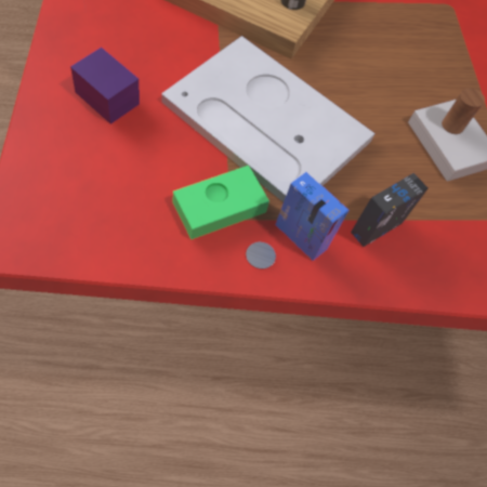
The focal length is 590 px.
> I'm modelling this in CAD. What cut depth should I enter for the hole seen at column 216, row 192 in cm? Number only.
0.4
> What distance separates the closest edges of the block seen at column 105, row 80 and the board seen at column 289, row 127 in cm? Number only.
2.0
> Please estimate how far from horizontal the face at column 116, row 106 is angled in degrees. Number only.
90
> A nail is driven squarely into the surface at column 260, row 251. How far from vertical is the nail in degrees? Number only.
0
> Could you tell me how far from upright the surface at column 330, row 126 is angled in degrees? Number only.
90
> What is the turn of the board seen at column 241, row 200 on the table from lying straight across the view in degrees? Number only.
26
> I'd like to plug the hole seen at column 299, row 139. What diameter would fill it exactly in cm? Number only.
0.9
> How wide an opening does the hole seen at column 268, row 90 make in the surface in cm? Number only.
4.1
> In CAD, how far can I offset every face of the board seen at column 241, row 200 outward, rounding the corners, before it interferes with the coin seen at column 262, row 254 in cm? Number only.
2.3
